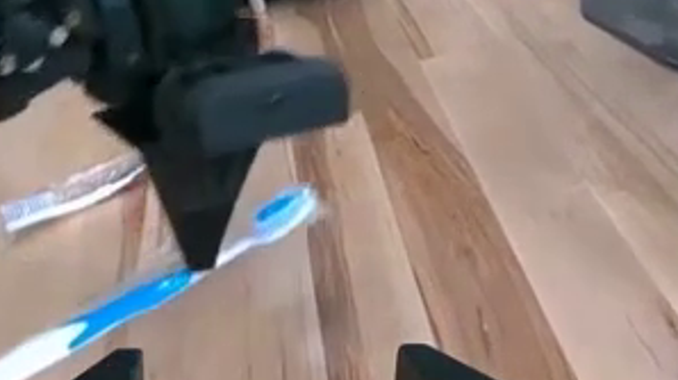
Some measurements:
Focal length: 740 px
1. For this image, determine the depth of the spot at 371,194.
38.6 cm.
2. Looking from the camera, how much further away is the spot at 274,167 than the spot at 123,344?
10.1 cm.
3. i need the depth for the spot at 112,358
9.6 cm.
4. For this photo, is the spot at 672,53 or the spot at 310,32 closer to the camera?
The spot at 672,53.
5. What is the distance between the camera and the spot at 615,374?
27.4 cm.
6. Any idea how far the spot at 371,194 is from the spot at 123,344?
14.6 cm.
